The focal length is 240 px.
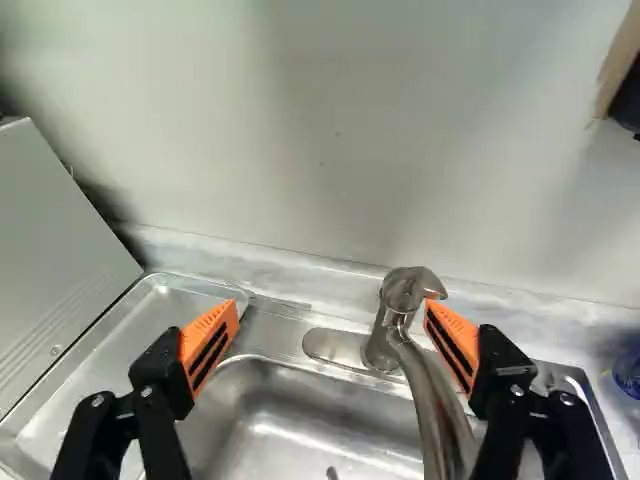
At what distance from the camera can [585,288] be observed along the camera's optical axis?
335 mm

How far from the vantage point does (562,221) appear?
282 mm

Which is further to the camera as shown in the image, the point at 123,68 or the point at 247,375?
the point at 247,375

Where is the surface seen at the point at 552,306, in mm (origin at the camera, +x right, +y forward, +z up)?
(332, 352, -81)

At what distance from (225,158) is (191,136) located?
5.1 centimetres

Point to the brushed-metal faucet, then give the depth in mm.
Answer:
(435, 401), 169 mm

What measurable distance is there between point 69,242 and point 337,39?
45.4 cm

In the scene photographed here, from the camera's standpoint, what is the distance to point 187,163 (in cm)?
35.3

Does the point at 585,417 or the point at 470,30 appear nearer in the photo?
the point at 585,417

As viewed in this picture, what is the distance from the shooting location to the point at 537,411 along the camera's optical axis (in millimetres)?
101

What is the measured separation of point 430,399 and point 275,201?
0.31 m

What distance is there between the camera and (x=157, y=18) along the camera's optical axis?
0.23 metres

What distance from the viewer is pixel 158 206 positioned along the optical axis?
43.0 centimetres

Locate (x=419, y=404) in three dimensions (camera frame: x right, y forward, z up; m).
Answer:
(0.065, 0.174, -0.111)

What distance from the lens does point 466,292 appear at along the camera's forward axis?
0.38 meters

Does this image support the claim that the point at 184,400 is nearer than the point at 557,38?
Yes

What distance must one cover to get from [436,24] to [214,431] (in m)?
0.60

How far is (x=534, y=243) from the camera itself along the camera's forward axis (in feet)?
1.02
